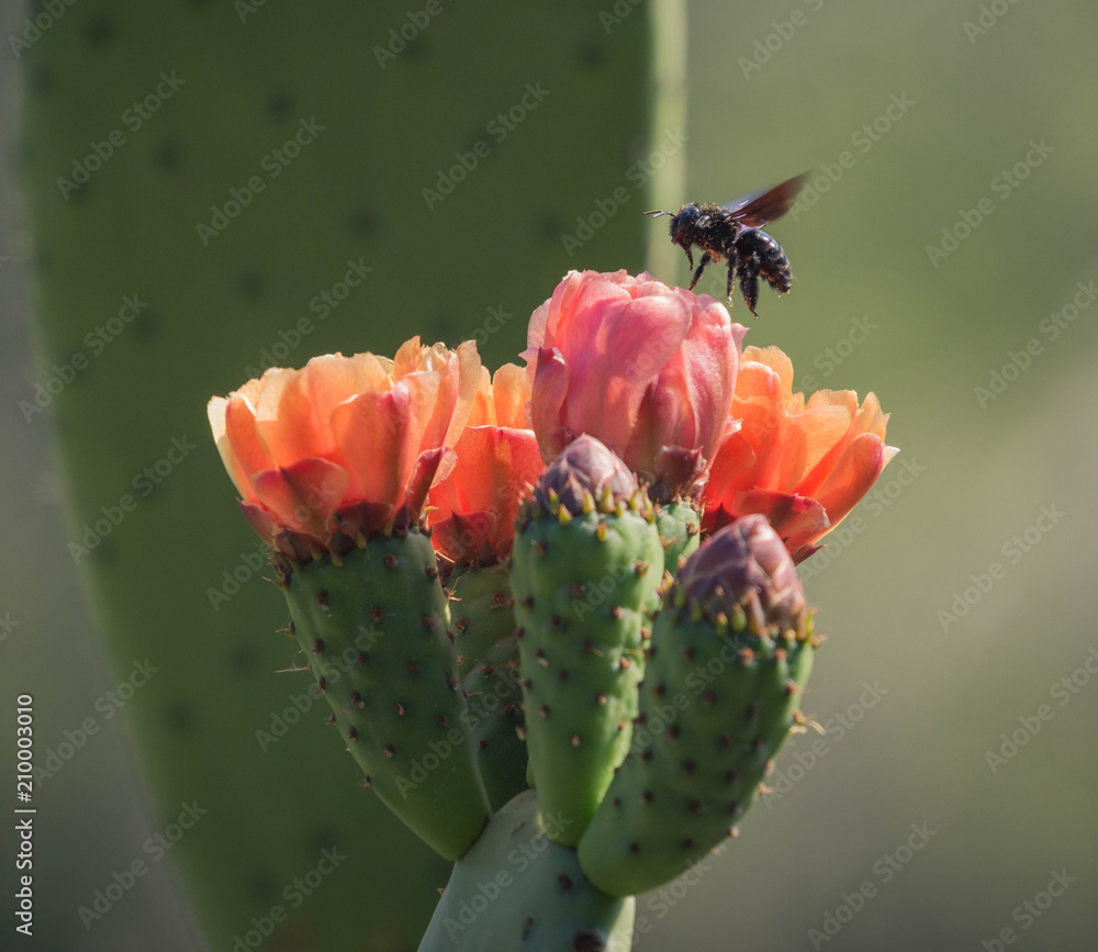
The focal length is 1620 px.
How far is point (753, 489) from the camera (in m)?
0.279
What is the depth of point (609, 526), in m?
0.240
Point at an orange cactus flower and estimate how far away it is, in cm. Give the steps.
Location: (344, 443)
Edge pixels: (238, 489), (480, 377)
Size in pixels = √((480 - 238)² + (489 - 377)²) = 267 px
Physical size ≈ 4.3 cm
Distance = focal length × physical size / size in pixels = 1620 × 4.3 / 267 = 26.1 cm
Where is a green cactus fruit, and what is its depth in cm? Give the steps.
Location: (583, 622)
Edge pixels: (570, 842), (590, 437)
Size in pixels = √((590 - 570)² + (842 - 437)²) = 405 px
Physical size ≈ 6.1 cm
Distance = focal length × physical size / size in pixels = 1620 × 6.1 / 405 = 24.4 cm
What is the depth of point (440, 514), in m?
0.293
